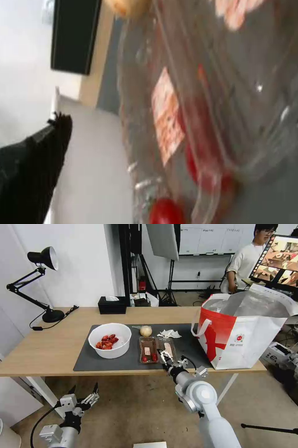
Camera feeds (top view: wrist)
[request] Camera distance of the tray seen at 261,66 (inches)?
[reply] 6 in
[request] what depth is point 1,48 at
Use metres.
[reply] 0.81 m
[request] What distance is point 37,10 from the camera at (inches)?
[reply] 31 in
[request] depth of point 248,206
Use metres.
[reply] 0.16 m
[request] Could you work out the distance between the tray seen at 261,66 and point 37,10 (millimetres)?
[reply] 740 mm
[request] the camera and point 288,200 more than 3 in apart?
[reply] Yes
